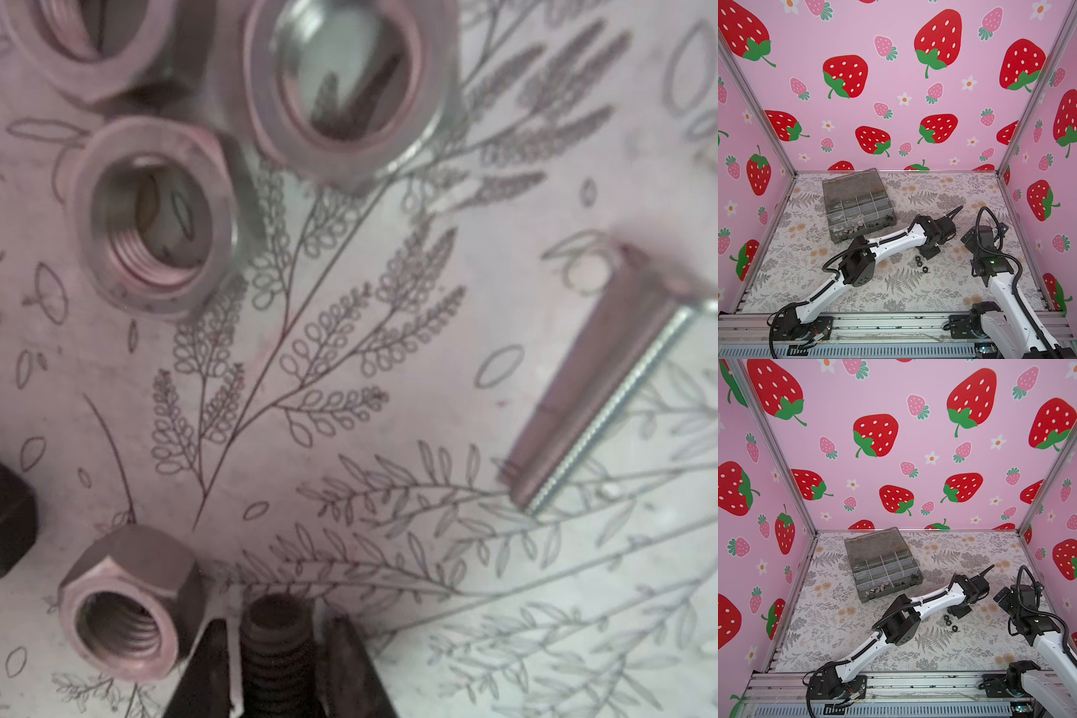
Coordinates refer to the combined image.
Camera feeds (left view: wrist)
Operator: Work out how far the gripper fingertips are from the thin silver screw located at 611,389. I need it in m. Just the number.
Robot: 0.070
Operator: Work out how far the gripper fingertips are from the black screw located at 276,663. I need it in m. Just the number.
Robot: 0.018
